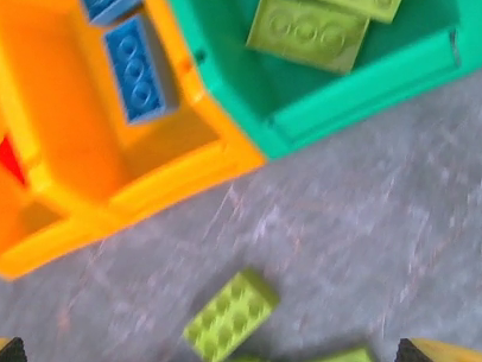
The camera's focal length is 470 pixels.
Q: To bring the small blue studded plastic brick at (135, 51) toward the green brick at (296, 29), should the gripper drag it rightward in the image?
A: Yes.
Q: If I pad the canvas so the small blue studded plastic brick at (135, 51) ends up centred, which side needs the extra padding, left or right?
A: Left.
